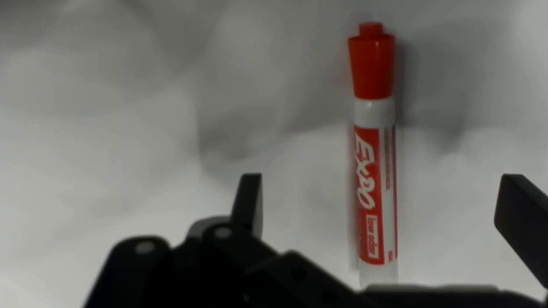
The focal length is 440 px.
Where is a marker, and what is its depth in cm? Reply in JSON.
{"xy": [371, 45], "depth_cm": 16.5}
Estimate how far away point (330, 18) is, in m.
0.174
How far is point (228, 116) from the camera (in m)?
0.188
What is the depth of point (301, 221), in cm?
20.8
